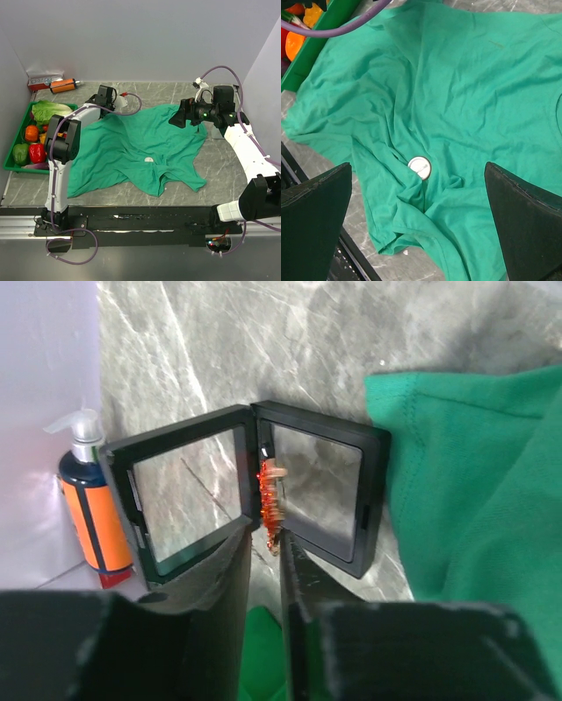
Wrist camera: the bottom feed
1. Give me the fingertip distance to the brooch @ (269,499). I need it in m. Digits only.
0.015
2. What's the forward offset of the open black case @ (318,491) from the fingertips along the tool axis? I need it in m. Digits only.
0.027
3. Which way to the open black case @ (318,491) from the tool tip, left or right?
right
